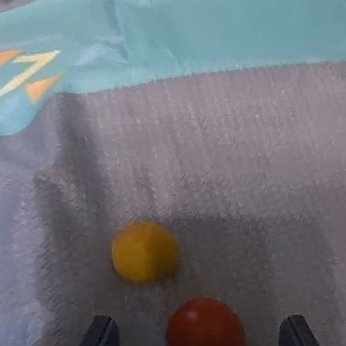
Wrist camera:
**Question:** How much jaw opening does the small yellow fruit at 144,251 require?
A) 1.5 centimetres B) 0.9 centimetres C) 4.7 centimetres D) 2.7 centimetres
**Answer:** D) 2.7 centimetres

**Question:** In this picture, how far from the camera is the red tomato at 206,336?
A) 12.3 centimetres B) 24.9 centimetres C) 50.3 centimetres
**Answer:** A) 12.3 centimetres

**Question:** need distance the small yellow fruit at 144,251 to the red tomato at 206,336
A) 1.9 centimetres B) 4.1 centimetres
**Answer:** B) 4.1 centimetres

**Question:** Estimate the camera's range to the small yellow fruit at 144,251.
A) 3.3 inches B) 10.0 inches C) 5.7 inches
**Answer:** C) 5.7 inches

